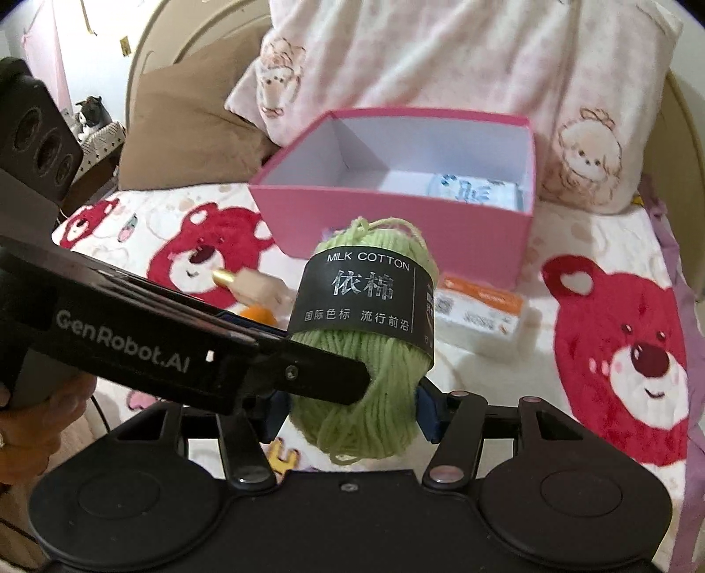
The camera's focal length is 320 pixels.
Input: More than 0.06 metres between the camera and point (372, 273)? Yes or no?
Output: yes
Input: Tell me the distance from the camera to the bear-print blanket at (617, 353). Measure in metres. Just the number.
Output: 0.236
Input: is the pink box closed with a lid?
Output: no, it's open at the top.
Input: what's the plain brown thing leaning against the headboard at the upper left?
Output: it's a brown pillow.
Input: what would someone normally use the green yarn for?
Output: it's normally used for knitting or crocheting.
